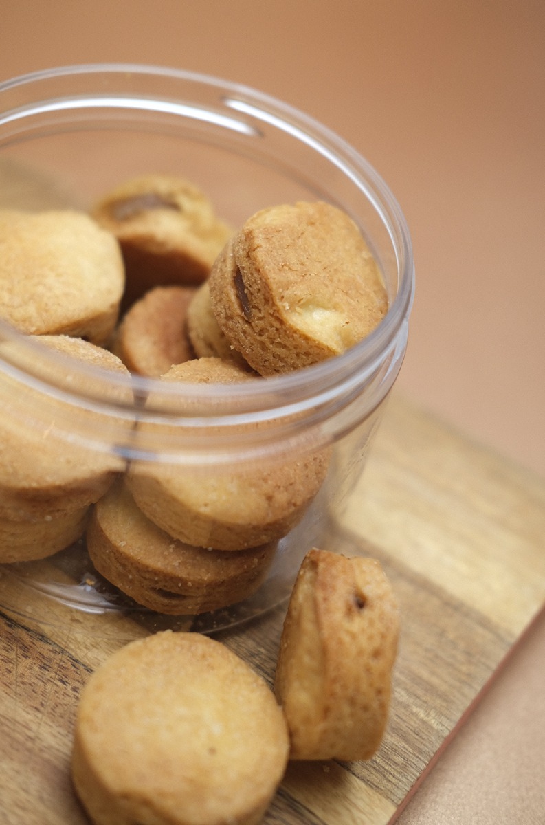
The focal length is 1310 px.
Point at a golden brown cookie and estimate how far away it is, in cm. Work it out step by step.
Location: (337, 657)
Edges: (330, 758), (343, 557)
Size in the image = √((343 - 330)² + (758 - 557)²) = 201 px
Physical size ≈ 3.9 cm
Depth = focal length × physical size / size in the image = 1310 × 3.9 / 201 = 25.4 cm
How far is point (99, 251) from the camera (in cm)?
30.4
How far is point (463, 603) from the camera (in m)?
0.319
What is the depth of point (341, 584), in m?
0.256
